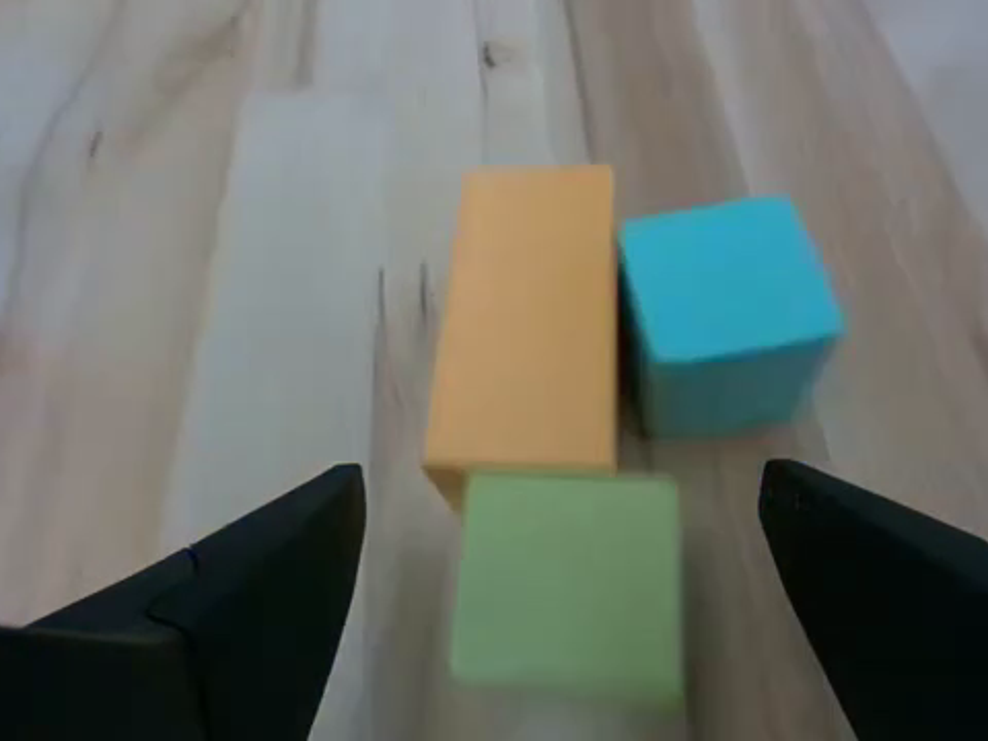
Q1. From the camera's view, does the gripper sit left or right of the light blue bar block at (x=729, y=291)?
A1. Left.

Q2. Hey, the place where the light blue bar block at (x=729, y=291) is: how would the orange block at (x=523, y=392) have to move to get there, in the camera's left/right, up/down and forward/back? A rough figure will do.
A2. Right 33 millimetres, up 16 millimetres and forward 2 millimetres.

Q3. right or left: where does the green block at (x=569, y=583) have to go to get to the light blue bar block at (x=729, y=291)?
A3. Right.

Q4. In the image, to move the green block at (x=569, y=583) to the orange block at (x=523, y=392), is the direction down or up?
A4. Up.

